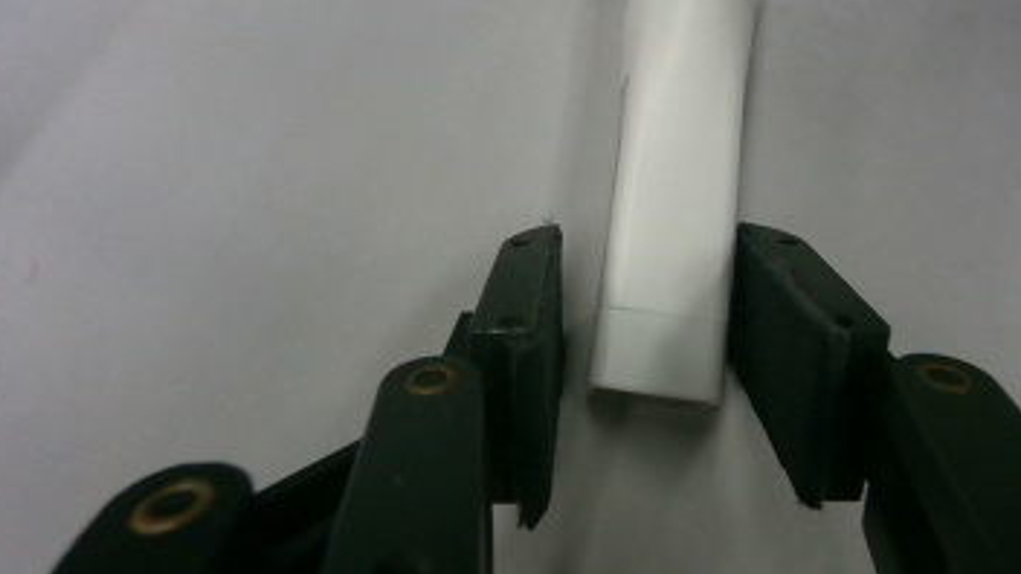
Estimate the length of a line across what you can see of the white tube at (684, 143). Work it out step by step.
True size ≈ 2.0 cm
Endpoints: (621, 137), (740, 149)
Size in the image = √((740 - 621)² + (149 - 137)²) = 120 px
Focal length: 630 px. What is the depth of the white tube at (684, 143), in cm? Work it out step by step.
Depth = focal length · true size / size in the image = 630 · 2.0 / 120 = 10.5 cm
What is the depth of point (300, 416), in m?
0.108
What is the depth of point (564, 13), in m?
0.138
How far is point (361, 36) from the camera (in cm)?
13.5
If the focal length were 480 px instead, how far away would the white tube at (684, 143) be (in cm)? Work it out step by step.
Depth = focal length · true size / size in the image = 480 · 2.0 / 120 = 8.0 cm
